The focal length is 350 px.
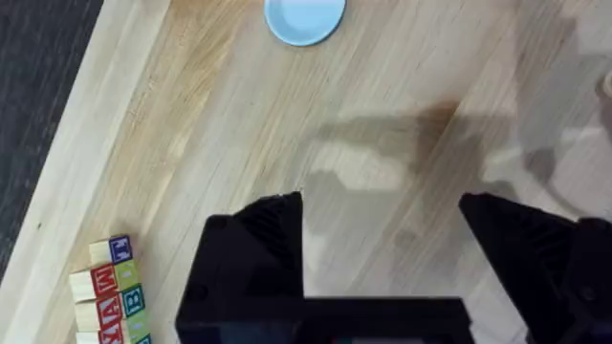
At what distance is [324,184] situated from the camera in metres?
0.344

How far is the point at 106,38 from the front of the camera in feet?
1.353

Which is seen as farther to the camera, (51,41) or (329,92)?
(51,41)

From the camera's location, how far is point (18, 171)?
1.678m

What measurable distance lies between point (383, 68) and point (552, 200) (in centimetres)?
18.1

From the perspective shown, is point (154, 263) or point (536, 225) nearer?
point (536, 225)

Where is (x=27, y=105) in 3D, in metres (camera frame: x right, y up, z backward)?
(-1.301, 0.330, -1.639)

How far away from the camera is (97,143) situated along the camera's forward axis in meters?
0.426

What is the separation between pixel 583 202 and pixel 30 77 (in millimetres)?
2073

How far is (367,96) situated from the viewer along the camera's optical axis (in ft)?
1.073

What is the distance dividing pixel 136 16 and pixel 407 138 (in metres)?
0.333

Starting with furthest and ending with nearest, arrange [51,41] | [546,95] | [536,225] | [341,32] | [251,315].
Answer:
1. [51,41]
2. [341,32]
3. [546,95]
4. [536,225]
5. [251,315]

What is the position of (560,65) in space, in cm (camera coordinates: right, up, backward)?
(20.8, 8.9, -28.0)

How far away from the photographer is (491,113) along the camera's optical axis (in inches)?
11.70

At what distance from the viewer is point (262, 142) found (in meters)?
0.361

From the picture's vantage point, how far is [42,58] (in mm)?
1595

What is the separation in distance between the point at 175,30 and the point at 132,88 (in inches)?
3.36

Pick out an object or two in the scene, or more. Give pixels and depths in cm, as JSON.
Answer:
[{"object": "plate", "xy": [305, 17], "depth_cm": 33.6}]
